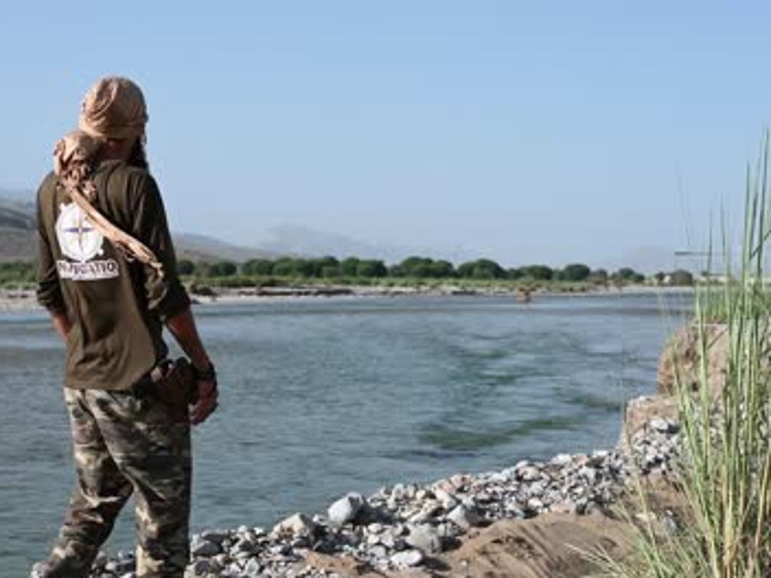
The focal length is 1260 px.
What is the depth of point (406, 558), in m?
6.098
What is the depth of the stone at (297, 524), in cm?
693.6
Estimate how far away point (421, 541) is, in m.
6.461
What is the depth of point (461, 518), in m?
7.121
